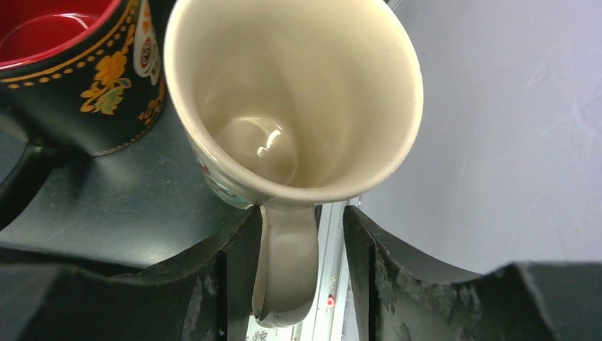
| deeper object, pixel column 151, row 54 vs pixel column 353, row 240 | pixel column 151, row 54 |
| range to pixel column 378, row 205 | 28.6 centimeters |
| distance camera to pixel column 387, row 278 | 7.2 centimeters |
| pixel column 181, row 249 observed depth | 20.7 centimeters |
